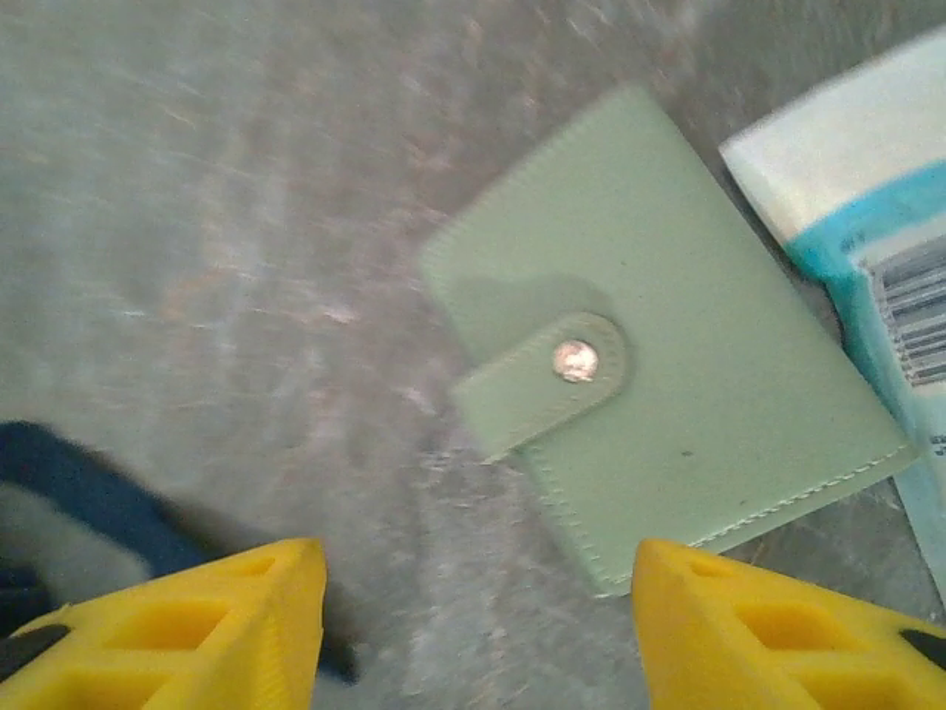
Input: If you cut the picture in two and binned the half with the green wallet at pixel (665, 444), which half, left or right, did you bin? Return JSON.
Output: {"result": "right"}
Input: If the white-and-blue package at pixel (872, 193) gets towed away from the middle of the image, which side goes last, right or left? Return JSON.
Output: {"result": "left"}
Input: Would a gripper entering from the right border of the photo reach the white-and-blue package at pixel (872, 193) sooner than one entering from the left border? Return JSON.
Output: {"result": "yes"}
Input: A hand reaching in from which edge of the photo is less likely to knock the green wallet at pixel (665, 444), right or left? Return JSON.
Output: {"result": "left"}
